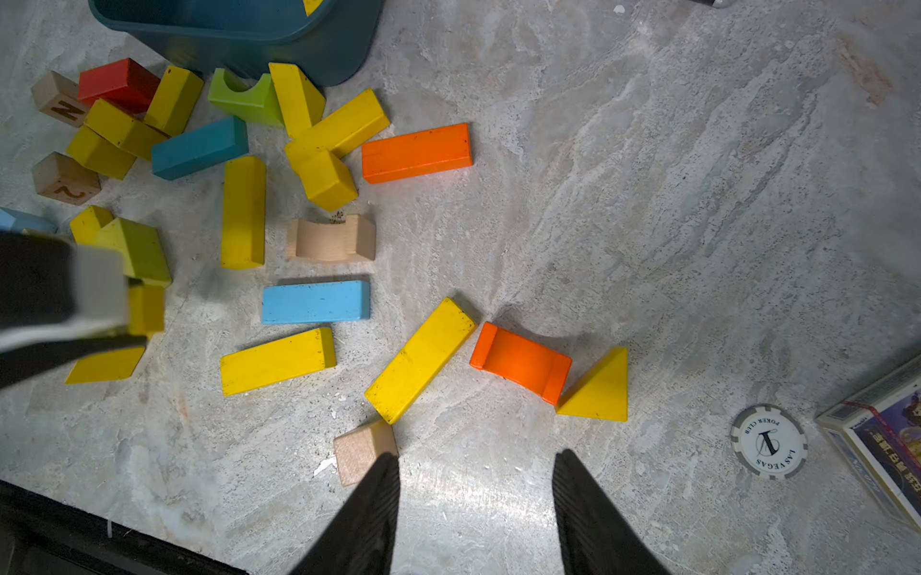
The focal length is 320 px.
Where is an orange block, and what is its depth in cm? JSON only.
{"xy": [510, 356], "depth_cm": 22.4}
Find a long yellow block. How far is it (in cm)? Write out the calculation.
Location: (446, 330)
Endpoints: (377, 410), (462, 311)
Size in the image = sqrt((462 - 377)**2 + (410 - 311)**2) = 130 px
True size ~ 9.1 cm
Distance from the camera = focal length * true size / size in the image = 320 * 9.1 / 130 = 22.4 cm
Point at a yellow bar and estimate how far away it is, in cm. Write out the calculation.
Location: (244, 172)
Endpoints: (242, 269), (245, 157)
Size in the image = sqrt((245 - 242)**2 + (269 - 157)**2) = 112 px
True size ~ 9.4 cm
Distance from the camera = focal length * true size / size in the image = 320 * 9.4 / 112 = 26.9 cm
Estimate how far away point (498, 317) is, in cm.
24.4
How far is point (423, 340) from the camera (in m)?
0.237
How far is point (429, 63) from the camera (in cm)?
28.6
